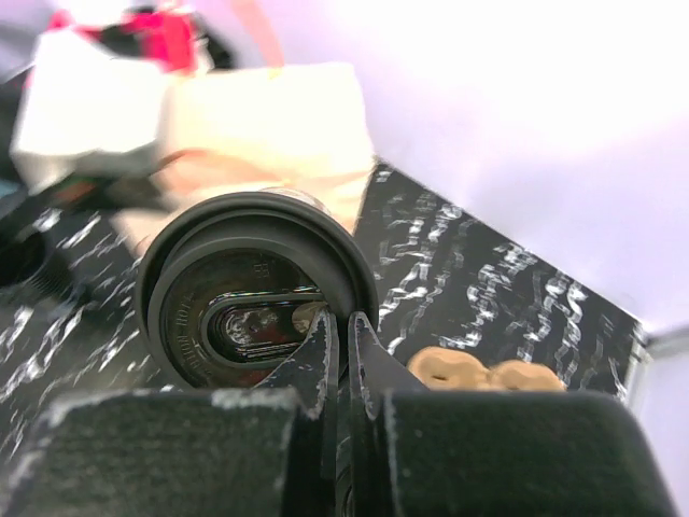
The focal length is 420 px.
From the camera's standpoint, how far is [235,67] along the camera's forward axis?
0.78m

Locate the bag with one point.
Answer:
(258,119)

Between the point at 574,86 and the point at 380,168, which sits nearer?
the point at 574,86

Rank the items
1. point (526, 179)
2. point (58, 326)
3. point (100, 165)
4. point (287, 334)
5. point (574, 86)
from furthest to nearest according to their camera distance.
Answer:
point (526, 179) → point (58, 326) → point (574, 86) → point (100, 165) → point (287, 334)

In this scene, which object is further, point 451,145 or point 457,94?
point 451,145

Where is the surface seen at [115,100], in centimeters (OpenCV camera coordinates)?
(-9.5, -6.6, 16.9)

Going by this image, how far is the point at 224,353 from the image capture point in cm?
14.9

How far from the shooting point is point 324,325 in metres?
0.12

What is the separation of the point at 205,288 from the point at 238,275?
0.48 inches

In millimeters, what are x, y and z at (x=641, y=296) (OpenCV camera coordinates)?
(480, 55, 685)

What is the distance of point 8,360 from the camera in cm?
51.7

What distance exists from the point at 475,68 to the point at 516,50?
57 mm

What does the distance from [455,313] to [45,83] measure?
1.939ft

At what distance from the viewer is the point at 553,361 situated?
65.7cm

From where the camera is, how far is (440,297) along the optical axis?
2.187 ft

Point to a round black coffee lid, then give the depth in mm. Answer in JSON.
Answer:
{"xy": [258, 291], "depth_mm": 143}

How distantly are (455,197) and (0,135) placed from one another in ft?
2.11

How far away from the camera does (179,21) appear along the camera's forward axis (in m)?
0.72

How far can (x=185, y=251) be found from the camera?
13.2 cm
